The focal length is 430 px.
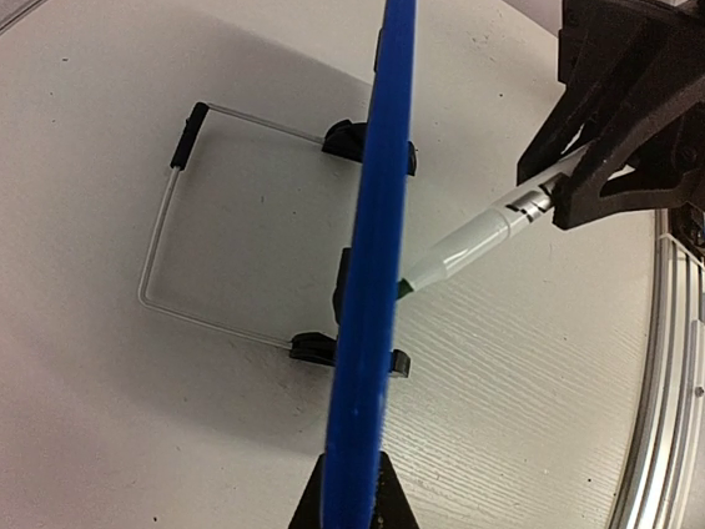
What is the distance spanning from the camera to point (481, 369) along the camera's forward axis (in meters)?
0.29

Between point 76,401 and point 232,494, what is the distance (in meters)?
0.11

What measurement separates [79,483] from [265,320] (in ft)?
0.51

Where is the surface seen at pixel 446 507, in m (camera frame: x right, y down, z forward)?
(0.061, 0.160, 0.245)

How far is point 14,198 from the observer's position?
0.764 feet

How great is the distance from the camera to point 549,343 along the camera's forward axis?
313 millimetres

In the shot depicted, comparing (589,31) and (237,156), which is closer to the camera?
(589,31)

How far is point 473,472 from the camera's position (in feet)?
0.85

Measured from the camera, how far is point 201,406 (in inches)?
9.03

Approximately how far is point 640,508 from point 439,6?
0.58m

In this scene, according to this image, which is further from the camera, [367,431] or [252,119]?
[252,119]

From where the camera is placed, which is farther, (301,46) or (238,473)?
(301,46)

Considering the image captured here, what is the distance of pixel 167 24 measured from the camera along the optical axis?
12.70 inches

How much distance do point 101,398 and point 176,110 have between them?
214 mm

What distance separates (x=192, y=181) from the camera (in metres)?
0.28

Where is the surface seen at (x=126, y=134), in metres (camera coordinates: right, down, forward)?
(-0.168, -0.095, 0.275)

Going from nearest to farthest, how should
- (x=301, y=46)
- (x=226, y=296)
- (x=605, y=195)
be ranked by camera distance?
(x=605, y=195)
(x=226, y=296)
(x=301, y=46)

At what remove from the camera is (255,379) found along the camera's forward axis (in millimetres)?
244

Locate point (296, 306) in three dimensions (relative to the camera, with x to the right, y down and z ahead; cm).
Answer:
(-3.6, 2.7, 26.7)

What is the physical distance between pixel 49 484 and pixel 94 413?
0.184ft

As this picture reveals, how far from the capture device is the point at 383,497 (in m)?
0.07

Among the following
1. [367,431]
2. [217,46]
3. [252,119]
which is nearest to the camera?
[367,431]

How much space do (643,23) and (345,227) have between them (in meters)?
0.23
